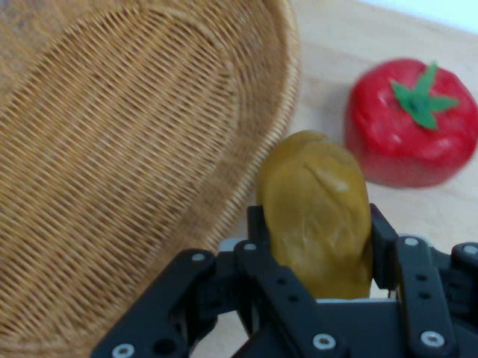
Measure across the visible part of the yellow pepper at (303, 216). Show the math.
Real size ≈ 3.9 cm
Opposite edges: (265, 220), (370, 211)
Apparent size = √((370 - 265)² + (220 - 211)²) = 105 px
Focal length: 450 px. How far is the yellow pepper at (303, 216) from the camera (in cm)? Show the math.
Distance = focal length × real size / apparent size = 450 × 3.9 / 105 = 16.7 cm
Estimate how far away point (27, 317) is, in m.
0.30
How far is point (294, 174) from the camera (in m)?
0.17
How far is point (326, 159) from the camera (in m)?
0.17
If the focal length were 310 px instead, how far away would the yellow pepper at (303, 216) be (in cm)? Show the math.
Distance = focal length × real size / apparent size = 310 × 3.9 / 105 = 11.5 cm
